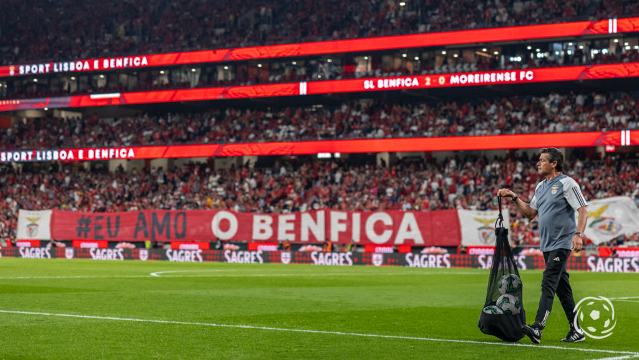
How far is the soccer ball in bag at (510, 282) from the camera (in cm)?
985.9
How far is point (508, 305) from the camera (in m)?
9.680
